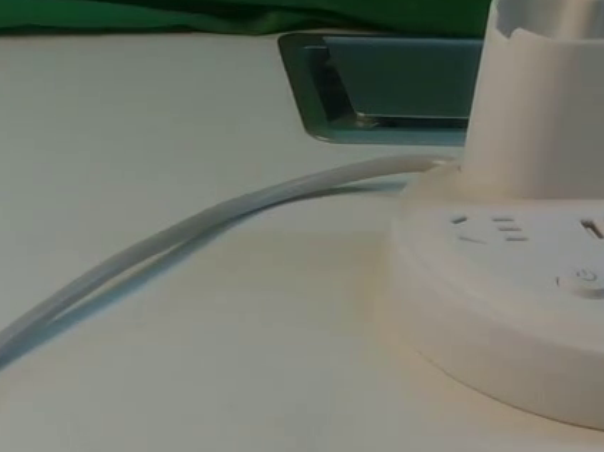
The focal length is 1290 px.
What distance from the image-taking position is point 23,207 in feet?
1.55

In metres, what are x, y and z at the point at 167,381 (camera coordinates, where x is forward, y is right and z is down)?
(0.391, -0.041, 0.048)

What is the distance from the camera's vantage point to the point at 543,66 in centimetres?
43.2

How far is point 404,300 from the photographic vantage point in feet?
1.38

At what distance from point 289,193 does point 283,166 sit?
0.085 feet

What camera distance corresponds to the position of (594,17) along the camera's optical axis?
45.0 centimetres

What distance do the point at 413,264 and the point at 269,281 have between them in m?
0.06

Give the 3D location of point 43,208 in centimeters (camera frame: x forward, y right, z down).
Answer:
(47.4, -9.6, -0.7)

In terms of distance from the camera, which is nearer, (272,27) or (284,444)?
(284,444)

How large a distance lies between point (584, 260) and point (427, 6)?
0.25 meters

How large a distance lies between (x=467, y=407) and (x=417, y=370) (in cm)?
2.2

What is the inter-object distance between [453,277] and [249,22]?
265 millimetres

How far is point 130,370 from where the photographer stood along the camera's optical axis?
0.39 meters

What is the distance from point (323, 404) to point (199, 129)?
183mm

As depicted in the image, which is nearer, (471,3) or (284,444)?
(284,444)

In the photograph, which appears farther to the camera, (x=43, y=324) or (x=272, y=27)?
(x=272, y=27)

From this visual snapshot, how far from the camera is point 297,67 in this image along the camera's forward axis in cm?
59.8

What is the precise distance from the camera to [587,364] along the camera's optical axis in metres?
0.38

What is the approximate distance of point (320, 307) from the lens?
434 mm

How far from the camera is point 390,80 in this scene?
1.949 feet

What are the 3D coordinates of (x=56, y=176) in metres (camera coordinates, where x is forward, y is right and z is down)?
(0.496, -0.095, -0.020)
